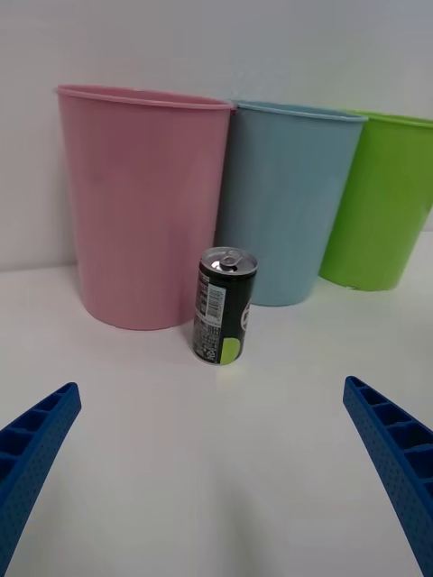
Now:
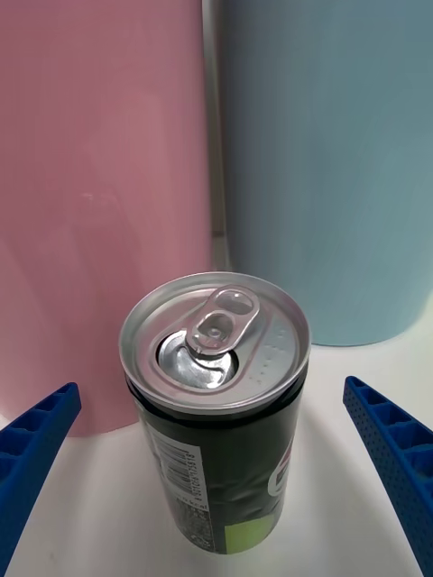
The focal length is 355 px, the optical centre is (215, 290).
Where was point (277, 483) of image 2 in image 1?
[244, 320]
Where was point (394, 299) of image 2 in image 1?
[295, 281]
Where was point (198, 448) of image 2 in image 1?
[225, 289]
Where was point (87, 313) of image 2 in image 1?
[171, 262]
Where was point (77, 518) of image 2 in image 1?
[153, 354]
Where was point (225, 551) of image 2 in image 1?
[219, 361]
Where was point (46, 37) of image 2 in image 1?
[189, 171]
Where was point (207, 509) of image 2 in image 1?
[220, 326]
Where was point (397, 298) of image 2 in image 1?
[296, 281]
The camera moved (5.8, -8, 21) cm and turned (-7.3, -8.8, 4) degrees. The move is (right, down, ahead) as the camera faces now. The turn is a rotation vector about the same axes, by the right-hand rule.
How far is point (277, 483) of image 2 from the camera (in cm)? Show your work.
Match in image 1: (244, 320)
Lens distortion: small
Without the rotation = (244, 320) rotated by (7.3, 8.8, -4) degrees = (300, 271)
Parallax in y = 271 - 483 = -212 px
Pixels from centre = 271 - 290 = -19 px
Depth = (focal length * move down - pixels from centre * move ahead) / parallax = (355 * (-8) - (-19) * 21) / (-212) = (-2840 - (-399)) / (-212) = -2441 / (-212) = 11.5 cm
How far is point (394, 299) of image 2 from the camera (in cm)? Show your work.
Match in image 1: (295, 281)
Lens distortion: small
Without the rotation = (295, 281) rotated by (7.3, 8.8, -4) degrees = (354, 226)
Parallax in y = 226 - 299 = -73 px
Pixels from centre = 226 - 290 = -64 px
Depth = (focal length * move down - pixels from centre * move ahead) / parallax = (355 * (-8) - (-64) * 21) / (-73) = (-2840 - (-1344)) / (-73) = -1496 / (-73) = 20.5 cm
